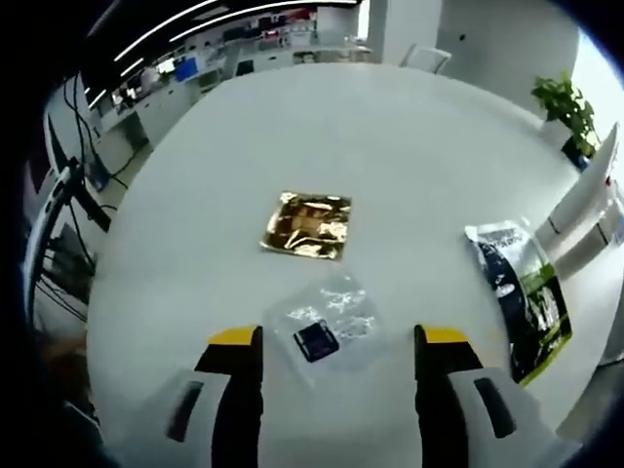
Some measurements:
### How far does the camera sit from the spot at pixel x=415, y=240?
16.0 cm

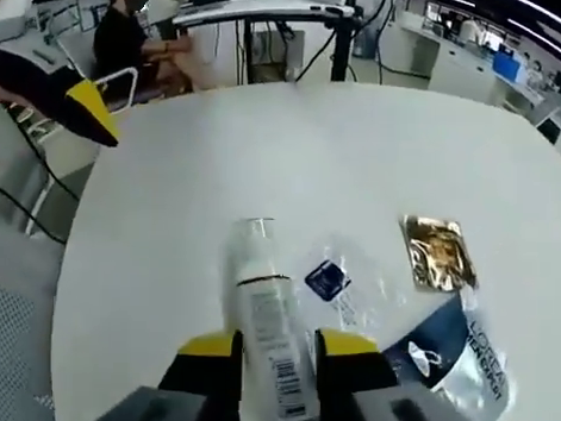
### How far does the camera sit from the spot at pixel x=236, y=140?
24.6 cm

